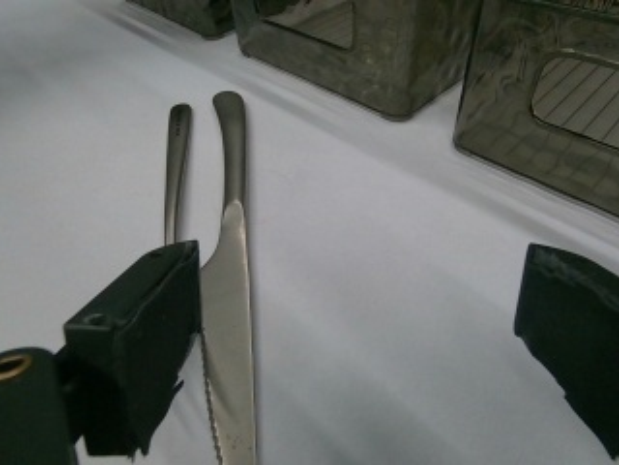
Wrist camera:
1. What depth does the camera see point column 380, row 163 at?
I'd estimate 20.7cm.
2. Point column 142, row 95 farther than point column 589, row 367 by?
Looks like 20.3cm.
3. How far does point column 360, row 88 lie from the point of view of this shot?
Somewhere near 24.0cm.
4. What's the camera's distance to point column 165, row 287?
7.6cm or so.
